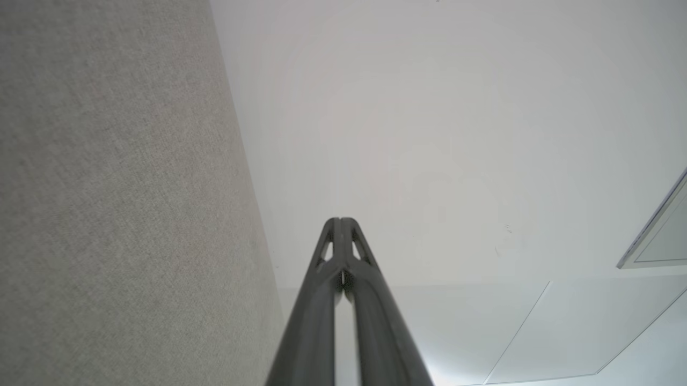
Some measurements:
If I'm looking through this camera, how far away is the point at <140, 152>? -> 6.8 inches
Give me the range from the camera to the point at <69, 222>. -> 5.0 inches
how far apart the point at <570, 96> and the point at <189, 94> -> 22.2 inches
